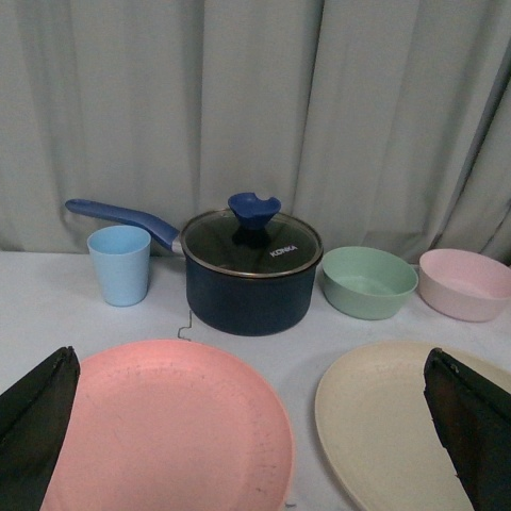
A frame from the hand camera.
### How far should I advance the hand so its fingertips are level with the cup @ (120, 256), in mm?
I'd say 354 mm.

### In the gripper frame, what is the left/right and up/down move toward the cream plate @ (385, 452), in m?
It's 0.147 m to the right and 0.254 m down.

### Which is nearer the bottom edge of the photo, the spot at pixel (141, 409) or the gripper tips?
The spot at pixel (141, 409) is nearer the bottom of the photo than the gripper tips.

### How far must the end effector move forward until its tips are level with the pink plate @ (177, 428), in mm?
180 mm from the fingertips.

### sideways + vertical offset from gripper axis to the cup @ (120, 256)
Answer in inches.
The alignment correction needed for the cup @ (120, 256) in the tool frame is 4.1 in to the left and 6.8 in down.

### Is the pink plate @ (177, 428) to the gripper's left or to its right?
Left, that's it.

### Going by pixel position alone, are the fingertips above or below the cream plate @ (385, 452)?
In the image, the fingertips are above the cream plate @ (385, 452).

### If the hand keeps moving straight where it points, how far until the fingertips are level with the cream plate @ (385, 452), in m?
Around 0.154 m to go.

